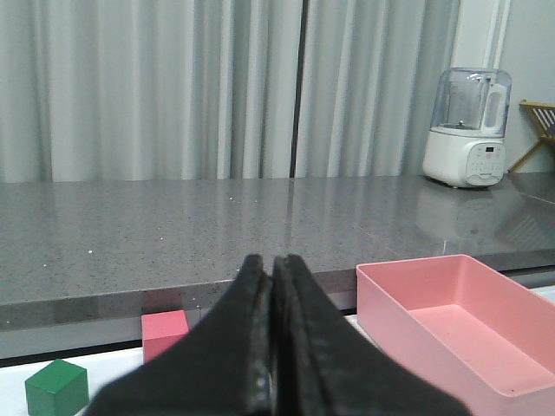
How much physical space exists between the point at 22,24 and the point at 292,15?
0.69m

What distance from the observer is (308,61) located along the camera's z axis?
4.168 feet

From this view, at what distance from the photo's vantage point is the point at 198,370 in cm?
6.3

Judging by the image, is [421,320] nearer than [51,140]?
Yes

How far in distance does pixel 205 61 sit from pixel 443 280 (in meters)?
0.84

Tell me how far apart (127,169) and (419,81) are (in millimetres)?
973

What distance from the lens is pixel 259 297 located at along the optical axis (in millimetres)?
97

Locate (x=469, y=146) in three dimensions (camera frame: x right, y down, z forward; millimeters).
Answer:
(559, -125, 1250)

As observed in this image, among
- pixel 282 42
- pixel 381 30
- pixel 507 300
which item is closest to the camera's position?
pixel 507 300

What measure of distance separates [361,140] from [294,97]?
0.924 ft

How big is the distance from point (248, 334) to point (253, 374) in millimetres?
12

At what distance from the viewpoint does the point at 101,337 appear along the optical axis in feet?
2.04

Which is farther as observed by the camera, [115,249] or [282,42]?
[282,42]

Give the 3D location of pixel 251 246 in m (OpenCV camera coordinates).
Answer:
(-0.049, 0.108, 0.790)

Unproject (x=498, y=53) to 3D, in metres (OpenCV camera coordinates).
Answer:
(0.710, -0.437, 1.385)

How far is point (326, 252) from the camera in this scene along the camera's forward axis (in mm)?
785

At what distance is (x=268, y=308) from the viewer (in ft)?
0.33

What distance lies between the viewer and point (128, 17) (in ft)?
3.59

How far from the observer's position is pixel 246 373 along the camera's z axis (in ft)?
0.20

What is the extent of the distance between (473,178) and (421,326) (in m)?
0.85

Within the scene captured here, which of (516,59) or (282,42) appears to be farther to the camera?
(516,59)

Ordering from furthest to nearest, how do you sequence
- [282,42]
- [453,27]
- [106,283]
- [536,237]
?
[453,27] → [282,42] → [536,237] → [106,283]

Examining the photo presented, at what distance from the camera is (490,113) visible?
1.27 m
